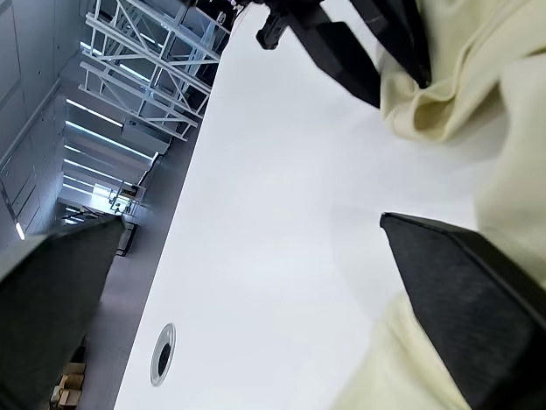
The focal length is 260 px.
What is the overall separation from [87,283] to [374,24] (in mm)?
166

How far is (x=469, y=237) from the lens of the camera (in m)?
0.061

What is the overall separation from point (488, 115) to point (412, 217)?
6.3 cm

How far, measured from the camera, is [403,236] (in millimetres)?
79

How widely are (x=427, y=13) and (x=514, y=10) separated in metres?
0.042

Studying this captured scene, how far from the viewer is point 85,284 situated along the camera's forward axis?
0.238 feet

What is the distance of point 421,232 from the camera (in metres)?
0.071

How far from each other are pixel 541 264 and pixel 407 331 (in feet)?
0.145

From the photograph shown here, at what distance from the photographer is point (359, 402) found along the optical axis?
0.098m

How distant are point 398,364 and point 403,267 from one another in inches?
1.53

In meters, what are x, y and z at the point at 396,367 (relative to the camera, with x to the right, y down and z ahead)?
(0.043, 0.057, 0.090)

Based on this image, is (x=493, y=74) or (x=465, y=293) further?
(x=493, y=74)

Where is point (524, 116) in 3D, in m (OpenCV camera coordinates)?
(0.082, -0.029, 0.087)

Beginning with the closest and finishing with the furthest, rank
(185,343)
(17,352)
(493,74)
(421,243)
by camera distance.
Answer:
(17,352) < (421,243) < (493,74) < (185,343)

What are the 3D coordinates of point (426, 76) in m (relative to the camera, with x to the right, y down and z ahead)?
(0.076, -0.063, 0.134)

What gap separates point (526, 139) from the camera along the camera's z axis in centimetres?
8.5

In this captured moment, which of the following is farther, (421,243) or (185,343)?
(185,343)

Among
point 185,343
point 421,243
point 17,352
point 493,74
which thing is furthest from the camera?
point 185,343

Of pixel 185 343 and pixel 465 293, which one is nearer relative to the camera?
pixel 465 293

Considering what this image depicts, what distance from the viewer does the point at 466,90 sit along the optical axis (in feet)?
0.359

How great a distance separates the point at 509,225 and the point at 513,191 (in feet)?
0.035

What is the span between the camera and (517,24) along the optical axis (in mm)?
100

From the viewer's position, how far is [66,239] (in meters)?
0.067
